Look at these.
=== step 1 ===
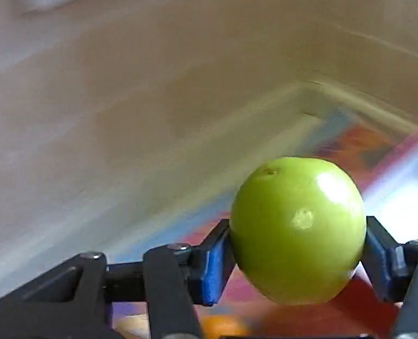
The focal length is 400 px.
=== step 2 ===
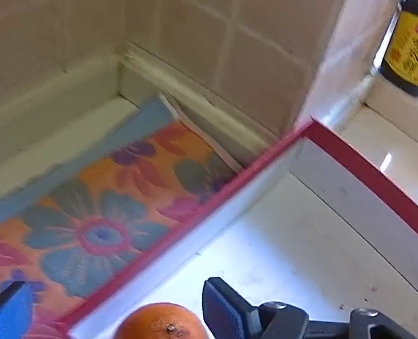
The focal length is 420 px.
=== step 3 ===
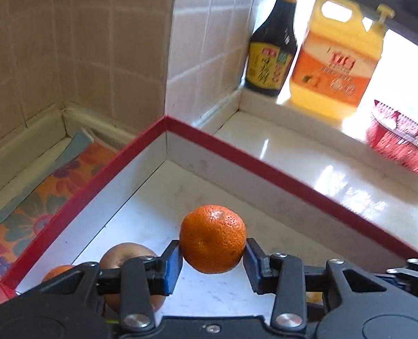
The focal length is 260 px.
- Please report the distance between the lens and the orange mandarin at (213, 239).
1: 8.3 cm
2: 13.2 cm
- 2: 13.2 cm
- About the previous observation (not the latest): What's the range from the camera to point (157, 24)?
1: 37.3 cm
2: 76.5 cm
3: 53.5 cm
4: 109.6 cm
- 1: 37.3 cm
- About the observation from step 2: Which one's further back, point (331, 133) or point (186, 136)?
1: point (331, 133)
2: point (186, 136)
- 2: point (186, 136)
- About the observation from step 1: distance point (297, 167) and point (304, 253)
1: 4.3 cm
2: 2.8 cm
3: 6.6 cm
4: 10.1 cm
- 2: 2.8 cm
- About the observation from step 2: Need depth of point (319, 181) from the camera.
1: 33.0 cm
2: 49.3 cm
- 1: 33.0 cm
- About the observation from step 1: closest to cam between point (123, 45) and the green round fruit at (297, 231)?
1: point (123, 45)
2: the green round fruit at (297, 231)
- 2: the green round fruit at (297, 231)
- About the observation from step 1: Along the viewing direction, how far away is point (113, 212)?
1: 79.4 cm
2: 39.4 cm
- 2: 39.4 cm
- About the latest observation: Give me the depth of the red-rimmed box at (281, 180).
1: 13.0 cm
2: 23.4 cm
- 2: 23.4 cm
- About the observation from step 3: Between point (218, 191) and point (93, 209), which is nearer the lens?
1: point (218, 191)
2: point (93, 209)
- 2: point (93, 209)
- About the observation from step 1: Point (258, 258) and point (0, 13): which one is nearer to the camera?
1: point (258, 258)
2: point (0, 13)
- 1: point (258, 258)
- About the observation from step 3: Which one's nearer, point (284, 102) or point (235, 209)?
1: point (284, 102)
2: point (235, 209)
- 2: point (235, 209)
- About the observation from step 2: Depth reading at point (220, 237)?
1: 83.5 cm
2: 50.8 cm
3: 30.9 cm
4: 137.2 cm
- 3: 30.9 cm
